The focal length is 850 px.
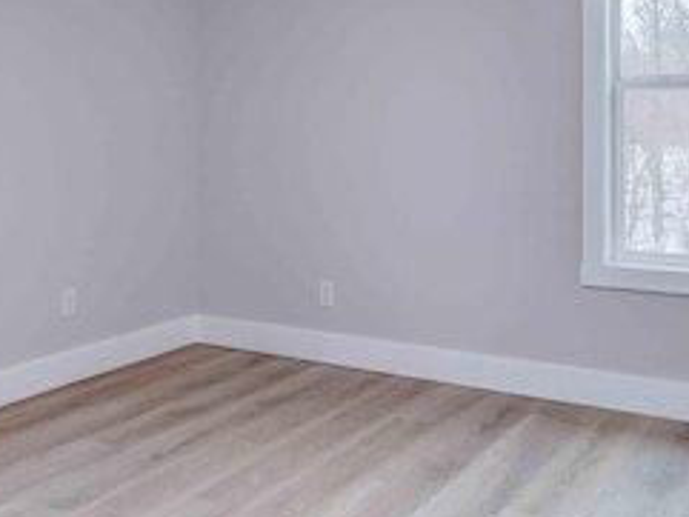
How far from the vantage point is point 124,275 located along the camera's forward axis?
4463 millimetres

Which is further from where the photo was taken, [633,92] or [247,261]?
[247,261]

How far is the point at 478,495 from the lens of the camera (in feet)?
9.57

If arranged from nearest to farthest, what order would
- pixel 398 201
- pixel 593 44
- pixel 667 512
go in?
pixel 667 512 < pixel 593 44 < pixel 398 201

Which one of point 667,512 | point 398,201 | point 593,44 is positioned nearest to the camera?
point 667,512

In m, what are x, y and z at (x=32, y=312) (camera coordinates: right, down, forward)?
(-1.39, 0.21, 4.03)

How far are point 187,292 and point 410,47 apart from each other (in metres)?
1.86

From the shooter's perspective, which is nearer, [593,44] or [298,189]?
[593,44]

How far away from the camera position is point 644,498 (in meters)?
2.83

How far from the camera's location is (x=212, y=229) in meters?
4.82

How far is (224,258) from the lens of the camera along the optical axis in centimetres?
480

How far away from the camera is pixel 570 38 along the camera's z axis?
3568 mm

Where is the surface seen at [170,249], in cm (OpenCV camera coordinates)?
(-92, -7, 470)

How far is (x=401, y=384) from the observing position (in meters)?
4.11

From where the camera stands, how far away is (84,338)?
169 inches

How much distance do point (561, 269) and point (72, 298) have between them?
228 cm

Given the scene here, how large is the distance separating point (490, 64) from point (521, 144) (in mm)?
400

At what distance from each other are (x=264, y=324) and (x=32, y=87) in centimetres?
168

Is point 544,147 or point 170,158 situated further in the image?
point 170,158

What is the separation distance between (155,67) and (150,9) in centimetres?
30

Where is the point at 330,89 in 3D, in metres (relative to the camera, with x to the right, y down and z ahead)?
(-0.07, -0.87, 4.30)

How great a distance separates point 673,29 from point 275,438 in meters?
2.32

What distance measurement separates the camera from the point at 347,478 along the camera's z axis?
3085 millimetres
